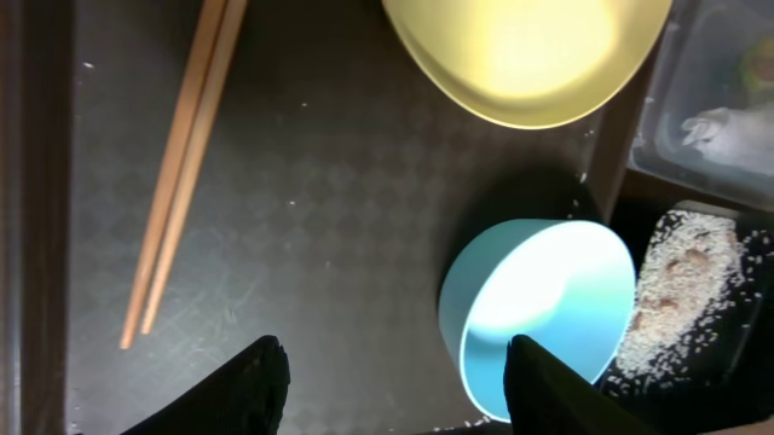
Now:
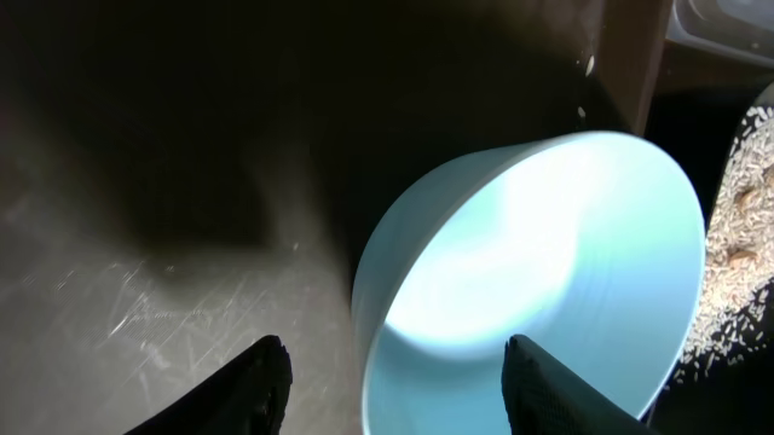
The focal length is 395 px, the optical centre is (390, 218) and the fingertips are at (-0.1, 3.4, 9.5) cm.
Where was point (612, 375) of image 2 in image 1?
[577, 359]
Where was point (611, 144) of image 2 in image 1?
[588, 228]
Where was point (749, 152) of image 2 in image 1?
[677, 238]
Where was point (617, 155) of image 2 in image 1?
[590, 236]
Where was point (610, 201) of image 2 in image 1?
[586, 259]
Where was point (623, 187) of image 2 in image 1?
[594, 252]
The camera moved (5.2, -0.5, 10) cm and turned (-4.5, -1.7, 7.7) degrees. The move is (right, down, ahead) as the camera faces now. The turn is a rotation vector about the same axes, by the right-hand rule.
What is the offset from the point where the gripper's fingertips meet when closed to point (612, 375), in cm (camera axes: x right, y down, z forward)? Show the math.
Same point in image 1: (577, 359)
Lens distortion: small
Without the rotation = (577, 359) rotated by (4.5, 1.7, -7.7) degrees = (602, 300)
Parallax in y = 300 - 375 = -75 px
Pixels from centre = 300 - 218 = 82 px
Depth = (focal length * move down - pixels from centre * move ahead) / parallax = (395 * (-0.5) - 82 * 10) / (-75) = (-197.5 - 820) / (-75) = -1017.5 / (-75) = 13.6 cm
Right of the camera: about 7.8 cm
Down from the camera: about 5.5 cm
From the fingertips = (right, down, depth) - fingertips = (7.8, 5.5, 13.6) - (-0.1, 3.4, 9.5) = (7.9, 2.1, 4.1) cm
Between the fingers? no
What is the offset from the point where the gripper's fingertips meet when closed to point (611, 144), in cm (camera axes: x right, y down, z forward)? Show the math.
Same point in image 1: (588, 228)
Lens distortion: small
Without the rotation = (588, 228) rotated by (4.5, 1.7, -7.7) degrees = (601, 169)
Parallax in y = 169 - 144 = 25 px
Pixels from centre = 169 - 218 = -49 px
Depth = (focal length * move down - pixels from centre * move ahead) / parallax = (395 * (-0.5) - (-49) * 10) / 25 = (-197.5 - (-490)) / 25 = 292.5 / 25 = 11.7 cm
Right of the camera = (x - centre x) * depth / focal length = (611 - 390) * 11.7 / 395 = 6.5 cm
Down from the camera = (y - centre y) * depth / focal length = (144 - 218) * 11.7 / 395 = -2.2 cm
From the fingertips = (right, down, depth) - fingertips = (6.5, -2.2, 11.7) - (-0.1, 3.4, 9.5) = (6.6, -5.6, 2.2) cm
Between the fingers? no
